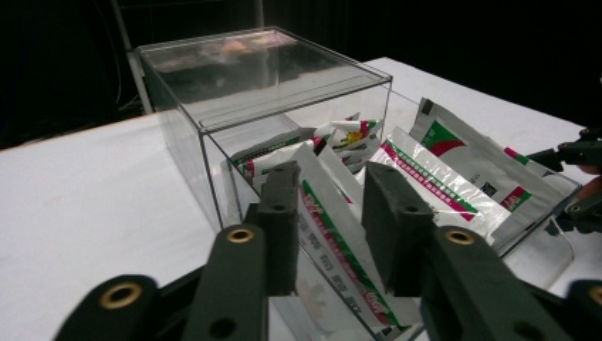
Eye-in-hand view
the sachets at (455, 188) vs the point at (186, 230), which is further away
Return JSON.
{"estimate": "point at (186, 230)"}
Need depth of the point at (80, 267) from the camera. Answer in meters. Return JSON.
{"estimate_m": 0.231}
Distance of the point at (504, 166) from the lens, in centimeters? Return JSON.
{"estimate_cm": 15.9}
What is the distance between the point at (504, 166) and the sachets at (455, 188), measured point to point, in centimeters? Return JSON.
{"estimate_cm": 3.1}
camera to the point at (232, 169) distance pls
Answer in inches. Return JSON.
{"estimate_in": 6.6}
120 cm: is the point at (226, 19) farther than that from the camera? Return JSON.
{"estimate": true}
